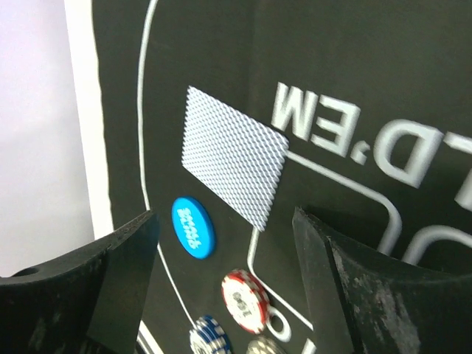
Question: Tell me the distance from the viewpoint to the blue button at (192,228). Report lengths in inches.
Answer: The depth is 8.9 in.

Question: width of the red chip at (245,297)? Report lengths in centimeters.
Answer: The red chip at (245,297): about 4.1 cm.

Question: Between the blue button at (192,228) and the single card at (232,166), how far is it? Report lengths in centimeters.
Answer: Somewhere around 7.2 cm.

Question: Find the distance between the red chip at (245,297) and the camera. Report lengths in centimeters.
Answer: The camera is 18.8 cm from the red chip at (245,297).

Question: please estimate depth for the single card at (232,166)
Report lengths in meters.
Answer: It's 0.180 m away.

